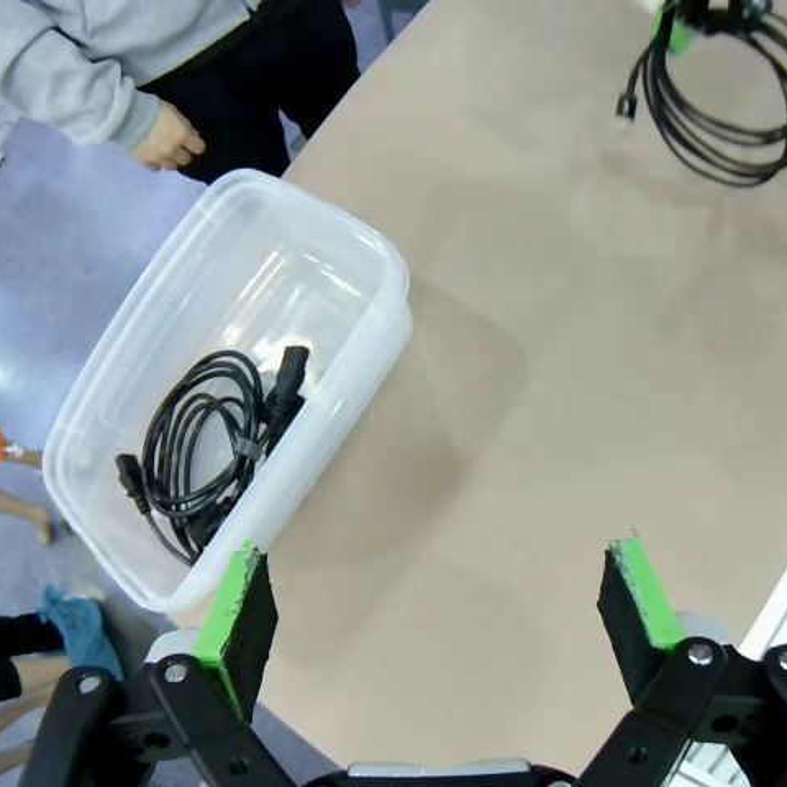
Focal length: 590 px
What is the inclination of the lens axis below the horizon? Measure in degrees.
68 deg
